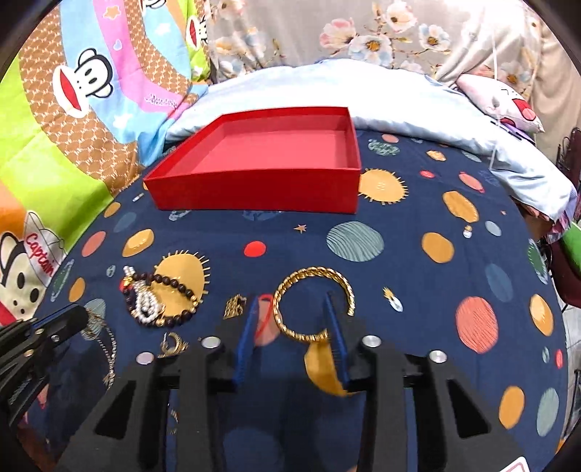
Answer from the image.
Camera-to-point <403, 318> range, in m? Answer in JSON.
Answer:
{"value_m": 0.141}
Along the viewing direction, how far away is point <191, 319>, in m? Answer in JSON.
Answer:
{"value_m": 0.156}
For my depth test, please say which of point <250, 143> and point <390, 256> is the farther object. Answer in JSON.
Answer:
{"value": "point <250, 143>"}
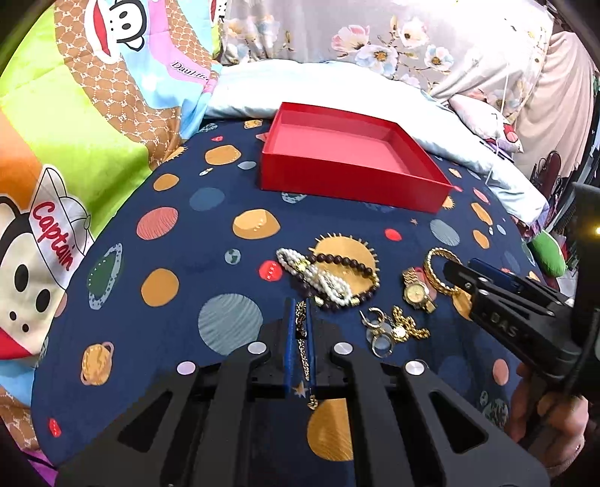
Camera-to-point <160, 168> range, in m? Answer in JSON.
Answer:
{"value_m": 0.281}
Along the viewing direction, how far away is point <364, 275>, in m? Answer in JSON.
Answer:
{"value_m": 0.199}
For my depth test, please say which of point <247, 75> and point <256, 109> is the farther object. Answer in JSON.
Answer:
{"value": "point <247, 75>"}
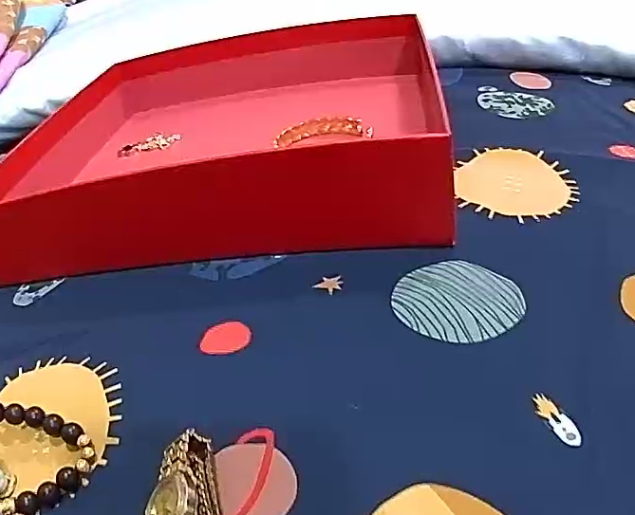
Camera-to-point <594, 249> range, in m? Answer in JSON.
Answer:
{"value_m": 0.233}
Along the viewing direction, how far away is point <295, 195>, in m? Answer in JSON.
Answer:
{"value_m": 0.236}
For my depth test, please say which of point <270, 71> and point <292, 261> is the farther object. Answer in JSON.
Answer:
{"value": "point <270, 71>"}
